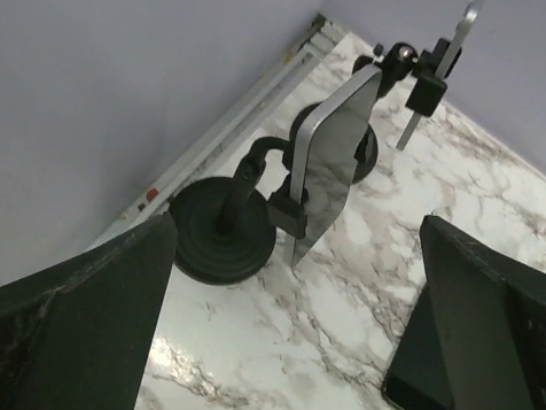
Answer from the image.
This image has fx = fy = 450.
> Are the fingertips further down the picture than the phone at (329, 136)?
Yes.
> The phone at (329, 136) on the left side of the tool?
no
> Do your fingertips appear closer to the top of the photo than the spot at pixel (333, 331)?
Yes.
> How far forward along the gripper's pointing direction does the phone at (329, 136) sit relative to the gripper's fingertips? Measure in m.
Roughly 0.084 metres ahead of the tips.
